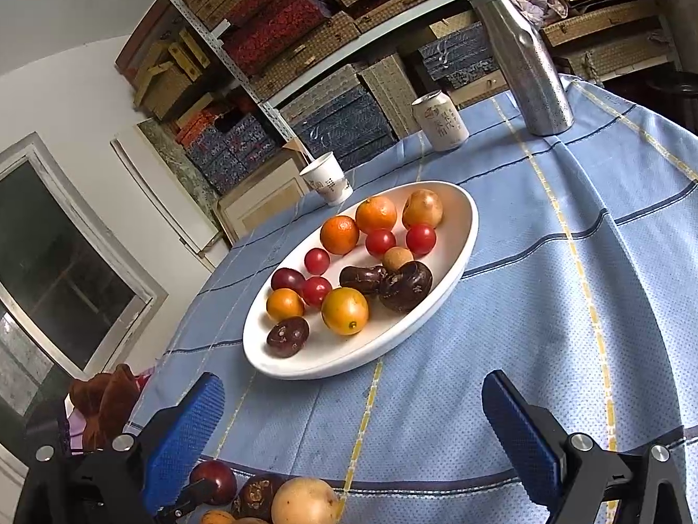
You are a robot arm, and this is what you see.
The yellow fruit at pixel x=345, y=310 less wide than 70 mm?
Yes.

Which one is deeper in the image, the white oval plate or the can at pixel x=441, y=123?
The more distant is the can.

